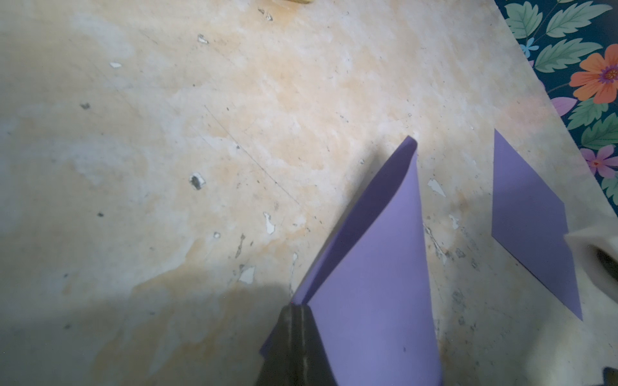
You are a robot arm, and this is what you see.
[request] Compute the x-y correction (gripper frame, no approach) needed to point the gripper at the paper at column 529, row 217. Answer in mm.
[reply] right: 242 and down: 35
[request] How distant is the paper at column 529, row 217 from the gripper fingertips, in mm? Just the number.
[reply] 277
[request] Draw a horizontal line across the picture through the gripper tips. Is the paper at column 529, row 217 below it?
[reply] no
